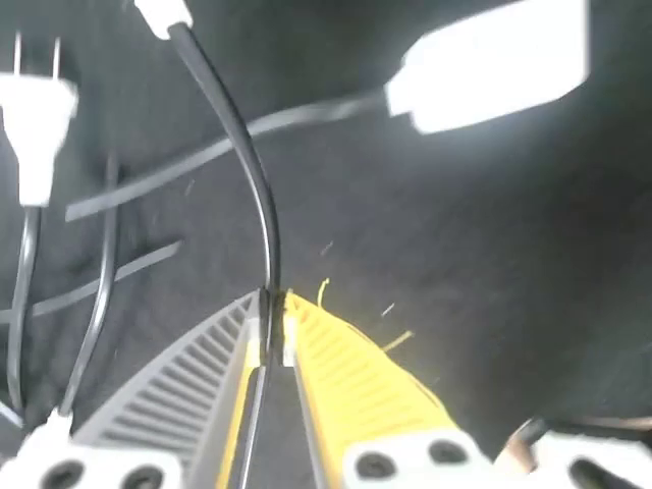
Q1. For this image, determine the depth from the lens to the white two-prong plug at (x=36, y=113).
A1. About 19.5cm

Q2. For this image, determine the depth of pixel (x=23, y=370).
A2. About 23.8cm

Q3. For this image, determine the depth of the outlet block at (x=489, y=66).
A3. About 17.4cm

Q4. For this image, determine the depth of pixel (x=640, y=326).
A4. About 20.3cm

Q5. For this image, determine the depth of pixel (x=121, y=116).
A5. About 19.2cm

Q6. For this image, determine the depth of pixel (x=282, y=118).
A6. About 18.7cm

